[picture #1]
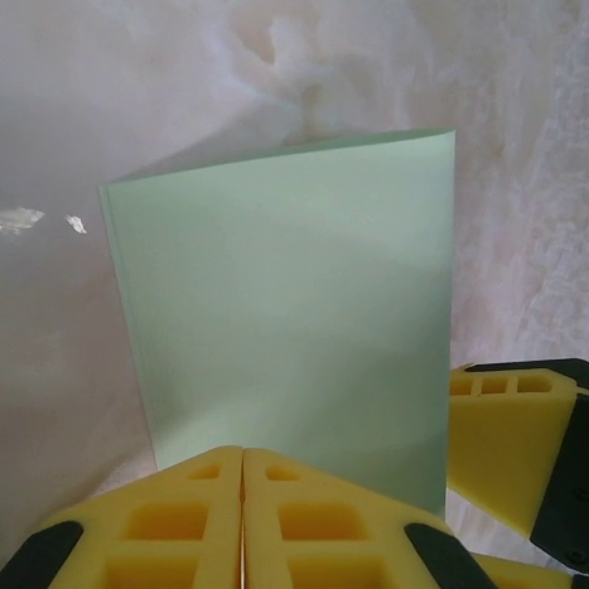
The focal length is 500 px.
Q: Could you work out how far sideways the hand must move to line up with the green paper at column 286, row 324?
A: 0.9cm to the right to line up with the green paper at column 286, row 324.
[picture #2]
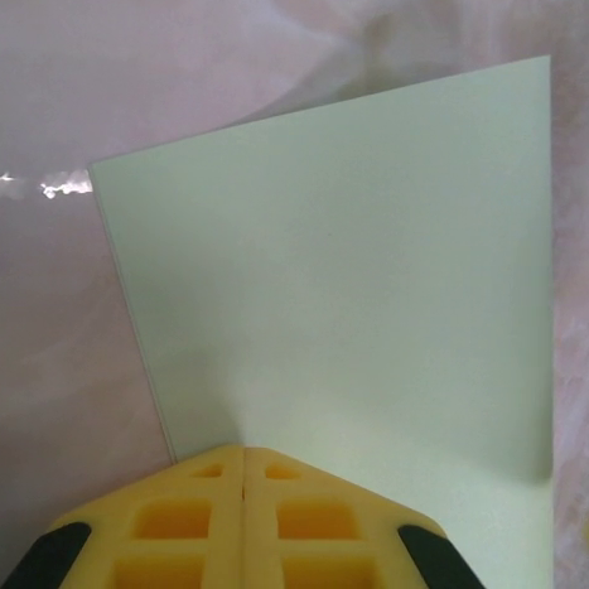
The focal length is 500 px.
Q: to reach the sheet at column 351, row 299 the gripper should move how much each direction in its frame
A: It needs 2.0cm to the right, 2.9cm up and 1.6cm forward.
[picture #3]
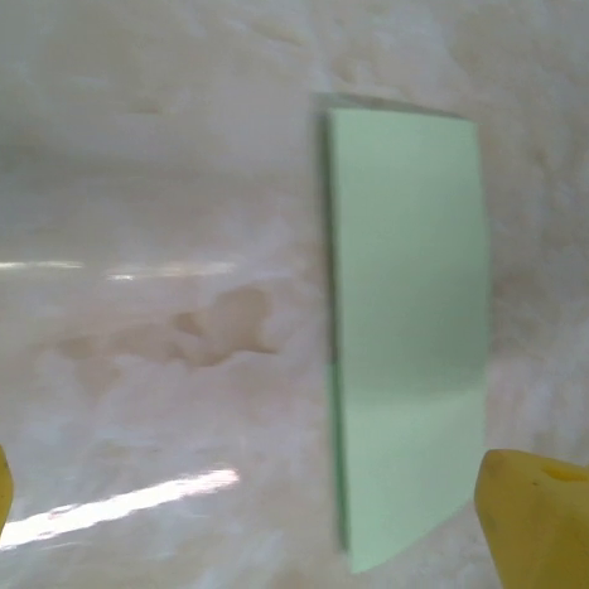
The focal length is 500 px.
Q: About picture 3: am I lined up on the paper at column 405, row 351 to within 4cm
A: no
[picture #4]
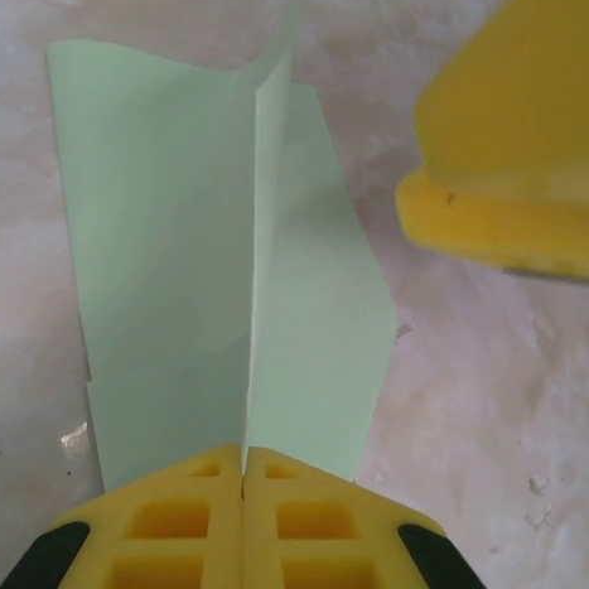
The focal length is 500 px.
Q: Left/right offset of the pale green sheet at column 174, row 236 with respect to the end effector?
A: Estimate: 1.9cm to the left.
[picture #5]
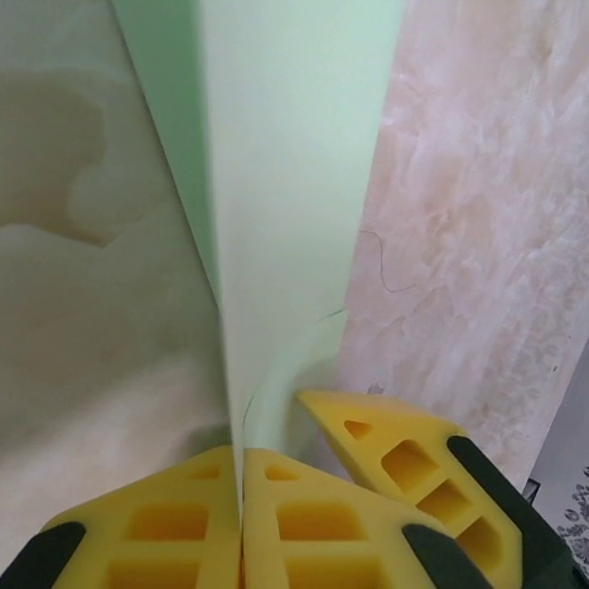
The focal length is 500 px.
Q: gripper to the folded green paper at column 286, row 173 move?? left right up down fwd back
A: The folded green paper at column 286, row 173 is 1.0cm to the right, 4.5cm up and 5.0cm forward.
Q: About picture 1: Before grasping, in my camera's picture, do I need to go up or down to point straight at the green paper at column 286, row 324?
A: In the picture, up.
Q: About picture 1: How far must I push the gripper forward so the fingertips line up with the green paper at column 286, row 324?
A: The green paper at column 286, row 324 is 2.0cm ahead.
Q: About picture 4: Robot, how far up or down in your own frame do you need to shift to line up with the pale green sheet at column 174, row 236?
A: Roughly 2.5cm up.
